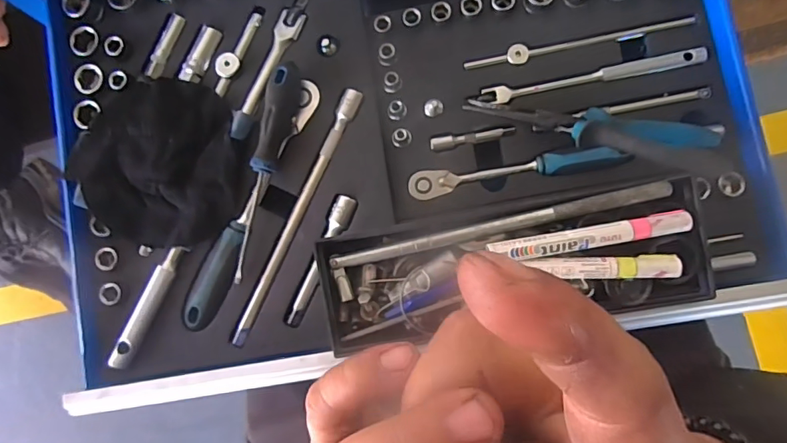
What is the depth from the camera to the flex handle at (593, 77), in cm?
41.7
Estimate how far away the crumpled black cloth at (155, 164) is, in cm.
44.2
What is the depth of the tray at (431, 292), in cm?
36.7
